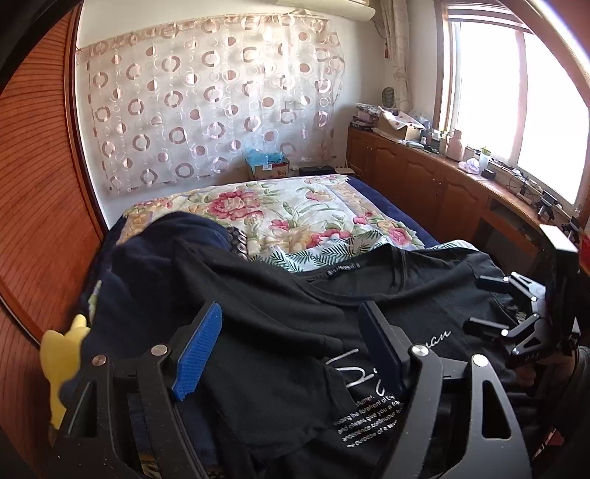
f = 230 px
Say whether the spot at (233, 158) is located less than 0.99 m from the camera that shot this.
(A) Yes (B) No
B

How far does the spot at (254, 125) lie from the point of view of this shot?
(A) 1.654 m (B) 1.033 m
A

